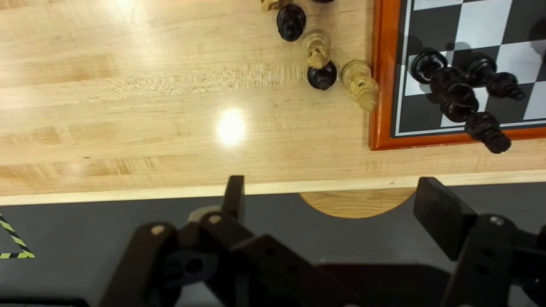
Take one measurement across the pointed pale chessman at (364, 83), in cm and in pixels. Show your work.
Actual size ≈ 2.4 cm
Endpoints: (350, 91), (374, 79)
Size in pixels = √((374 - 350)² + (91 - 79)²) = 27 px
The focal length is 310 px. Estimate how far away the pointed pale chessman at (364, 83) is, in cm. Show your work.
Depth = focal length · actual size / size in pixels = 310 · 2.4 / 27 = 27.6 cm
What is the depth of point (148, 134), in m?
0.39
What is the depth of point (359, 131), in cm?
36.1
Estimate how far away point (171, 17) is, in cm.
30.8
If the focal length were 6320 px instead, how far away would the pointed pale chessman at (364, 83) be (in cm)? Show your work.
Depth = focal length · actual size / size in pixels = 6320 · 2.4 / 27 = 561.8 cm
